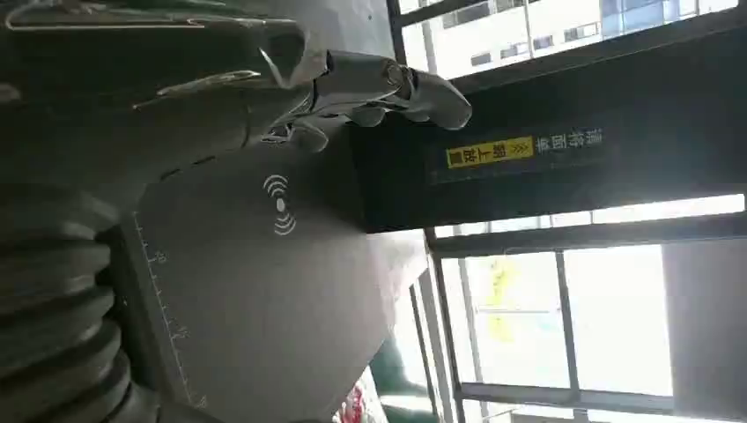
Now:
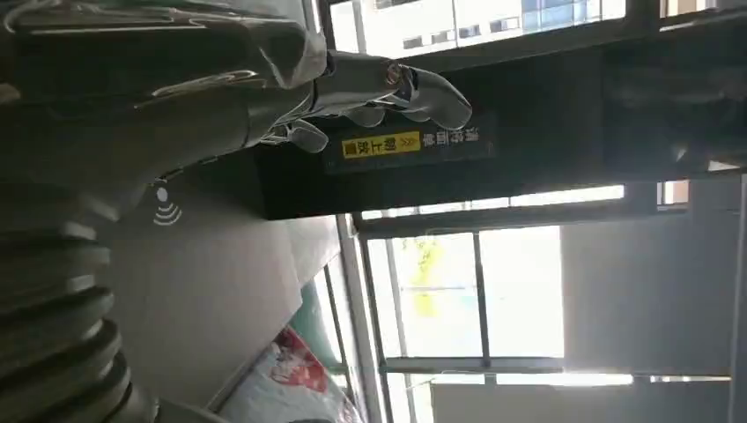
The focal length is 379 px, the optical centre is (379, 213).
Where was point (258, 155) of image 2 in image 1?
[359, 166]
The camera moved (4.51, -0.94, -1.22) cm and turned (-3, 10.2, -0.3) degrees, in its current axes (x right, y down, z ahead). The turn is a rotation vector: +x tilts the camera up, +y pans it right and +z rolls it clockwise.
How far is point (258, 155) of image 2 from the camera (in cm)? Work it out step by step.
In image 1: (359, 166)
Lens distortion: small
Corrected for the turn = (359, 166) rotated by (3, -10.2, 0.3) degrees = (290, 144)
Disparity in x = 290 − 258 = 32 px
Pixels from centre = 290 − 379 = -89 px
Depth = (focal length × move right − pixels from centre × move ahead) ÷ disparity = (379 × 4.51 − (-89) × (-1.22)) ÷ 32 = (1709.29 − 108.58) ÷ 32 = 1600.71 ÷ 32 = 50.0 cm
